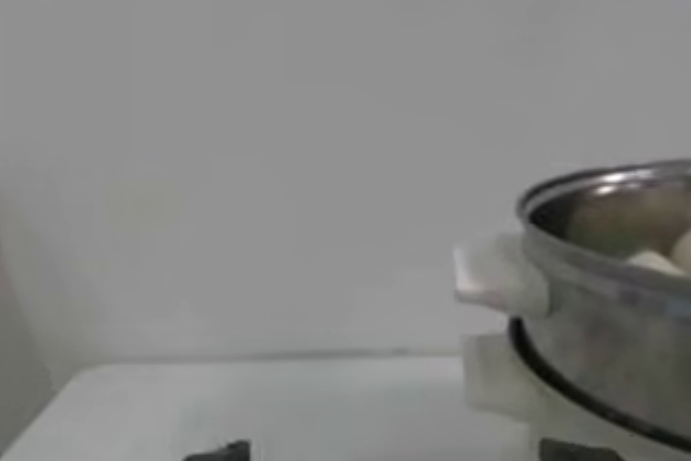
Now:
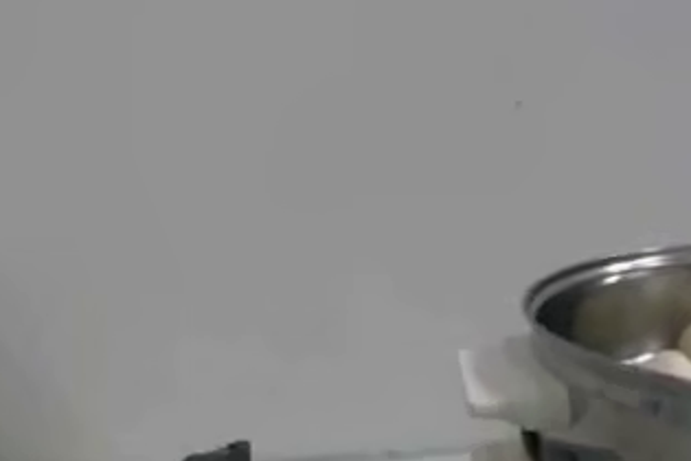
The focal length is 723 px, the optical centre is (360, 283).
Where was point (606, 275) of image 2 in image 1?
[602, 184]
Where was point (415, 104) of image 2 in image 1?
[437, 9]
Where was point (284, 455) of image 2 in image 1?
[291, 348]
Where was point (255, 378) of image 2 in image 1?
[270, 272]
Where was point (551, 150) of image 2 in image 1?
[569, 62]
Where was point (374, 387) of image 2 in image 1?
[382, 287]
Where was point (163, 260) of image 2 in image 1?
[186, 154]
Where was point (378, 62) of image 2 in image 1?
out of view
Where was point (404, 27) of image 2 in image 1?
out of view
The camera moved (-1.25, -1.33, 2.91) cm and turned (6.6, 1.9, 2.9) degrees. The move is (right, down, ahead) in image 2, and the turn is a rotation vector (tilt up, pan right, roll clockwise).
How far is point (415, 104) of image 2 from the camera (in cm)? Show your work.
In image 1: (437, 9)
Lens distortion: small
With the camera's turn undone = (437, 9) rotated by (-6.6, -1.9, -2.9) degrees = (399, 98)
Disparity in x = 399 - 415 = -16 px
Pixels from centre = 399 - 360 = 39 px
Depth = (focal length * move right - pixels from centre * move ahead) / disparity = (723 * (-1.25) - 39 * 2.91) / (-16) = (-903.75 - 113.49) / (-16) = -1017.24 / (-16) = 63.6 cm
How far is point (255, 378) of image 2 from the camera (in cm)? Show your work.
In image 1: (270, 272)
Lens distortion: small
With the camera's turn undone = (270, 272) rotated by (-6.6, -1.9, -2.9) degrees = (247, 361)
Disparity in y = 361 - 378 = -17 px
Pixels from centre = 361 - 283 = 78 px
Depth = (focal length * move down - pixels from centre * move ahead) / disparity = (723 * (-1.33) - 78 * 2.91) / (-17) = (-961.59 - 226.98) / (-17) = -1188.57 / (-17) = 69.9 cm
